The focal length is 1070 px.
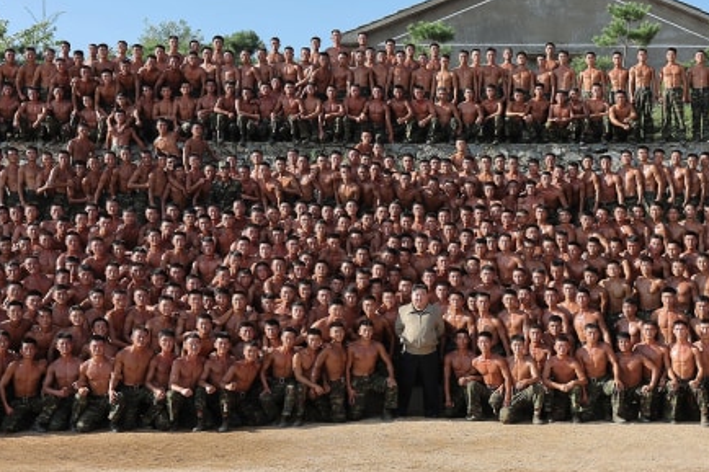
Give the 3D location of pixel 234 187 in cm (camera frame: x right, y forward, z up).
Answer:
(-189, 1716, 78)

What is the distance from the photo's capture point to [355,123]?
744 inches

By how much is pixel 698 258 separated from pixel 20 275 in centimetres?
891

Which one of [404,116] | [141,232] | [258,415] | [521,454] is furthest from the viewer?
[404,116]

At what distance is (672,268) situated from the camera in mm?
13998

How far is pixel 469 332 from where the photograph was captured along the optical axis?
12.9 metres

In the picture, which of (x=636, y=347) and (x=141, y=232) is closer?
(x=636, y=347)

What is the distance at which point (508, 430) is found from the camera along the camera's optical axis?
11536mm

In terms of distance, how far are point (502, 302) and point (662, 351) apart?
7.08 feet

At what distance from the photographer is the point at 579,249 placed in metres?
14.6

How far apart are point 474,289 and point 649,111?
7.57m

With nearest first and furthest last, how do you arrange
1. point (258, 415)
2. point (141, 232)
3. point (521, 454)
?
point (521, 454) < point (258, 415) < point (141, 232)

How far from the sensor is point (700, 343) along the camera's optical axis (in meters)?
12.1

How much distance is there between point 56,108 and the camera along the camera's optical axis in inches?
737

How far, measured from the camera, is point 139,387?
1209 cm

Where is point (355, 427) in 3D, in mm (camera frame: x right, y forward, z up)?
(15, 11937, -2100)

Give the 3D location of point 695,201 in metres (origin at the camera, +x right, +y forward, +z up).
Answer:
(5.34, 16.51, 0.53)

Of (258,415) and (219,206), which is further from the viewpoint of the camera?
(219,206)

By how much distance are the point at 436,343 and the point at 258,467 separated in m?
3.53

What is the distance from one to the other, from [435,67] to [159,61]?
4.94 meters

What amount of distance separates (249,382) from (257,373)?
16 centimetres

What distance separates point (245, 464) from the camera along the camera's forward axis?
10.0 m

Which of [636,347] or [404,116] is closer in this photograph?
[636,347]
